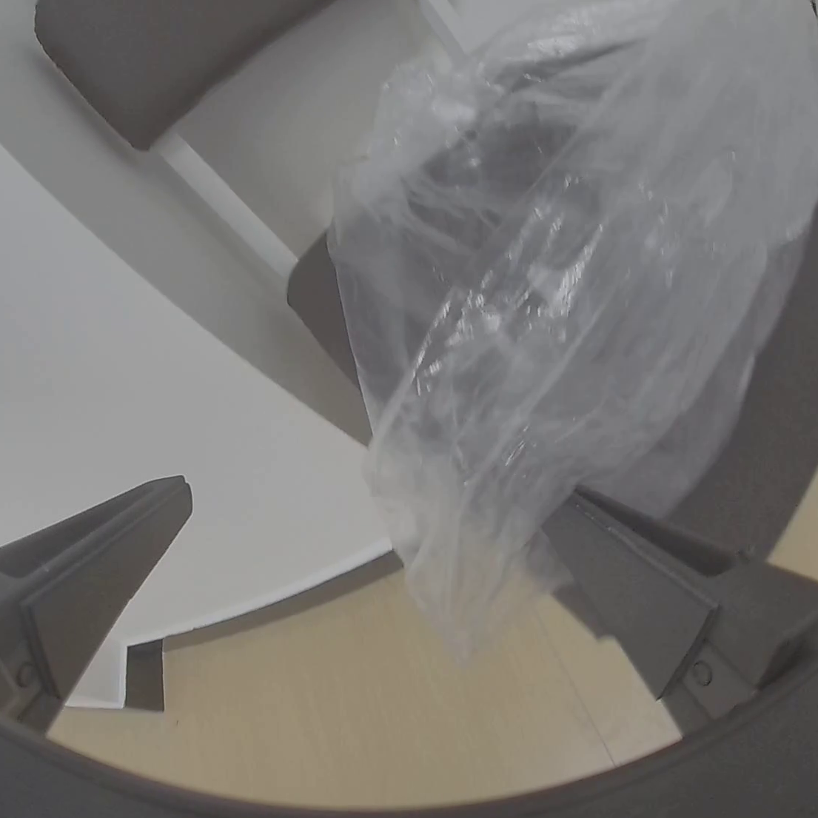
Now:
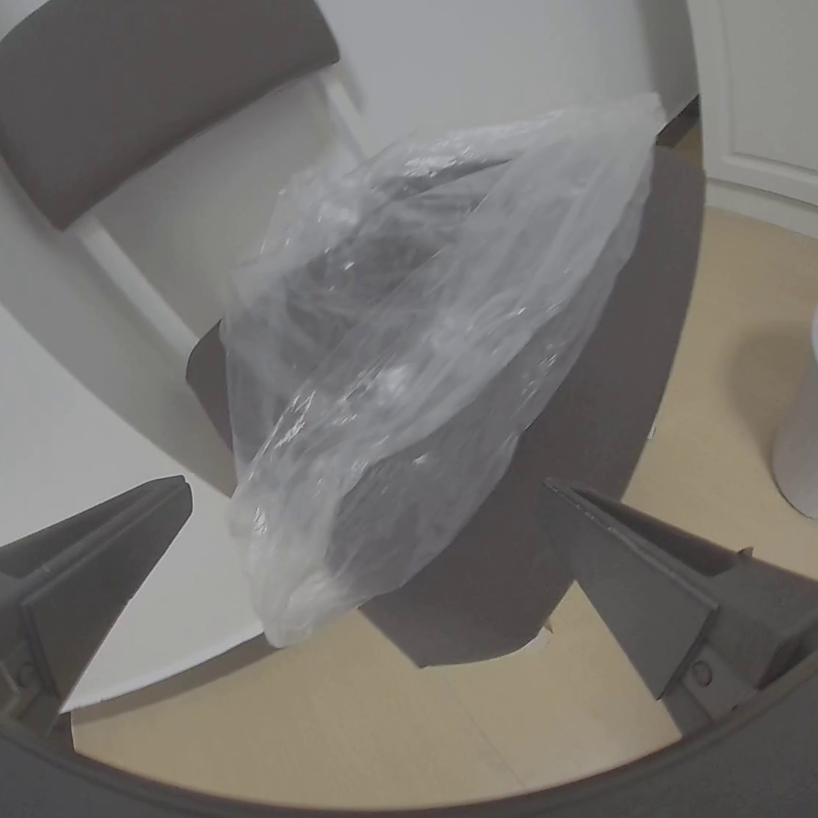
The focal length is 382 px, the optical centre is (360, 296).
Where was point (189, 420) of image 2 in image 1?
[292, 345]
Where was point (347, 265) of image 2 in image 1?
[472, 162]
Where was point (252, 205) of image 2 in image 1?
[345, 116]
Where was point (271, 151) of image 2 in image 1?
[360, 55]
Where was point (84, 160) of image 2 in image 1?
[160, 72]
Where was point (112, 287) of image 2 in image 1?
[202, 208]
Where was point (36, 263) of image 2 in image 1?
[118, 184]
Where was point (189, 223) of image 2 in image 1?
[279, 140]
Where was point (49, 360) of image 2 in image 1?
[139, 282]
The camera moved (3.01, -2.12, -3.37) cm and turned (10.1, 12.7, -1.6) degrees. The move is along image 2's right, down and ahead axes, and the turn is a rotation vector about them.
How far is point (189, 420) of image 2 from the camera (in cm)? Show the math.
In image 1: (292, 345)
Lens distortion: too large to triangulate
Estimated depth ≈ 34.7 cm
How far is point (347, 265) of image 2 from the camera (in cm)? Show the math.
In image 1: (472, 162)
Lens distortion: too large to triangulate
Estimated depth ≈ 27.6 cm
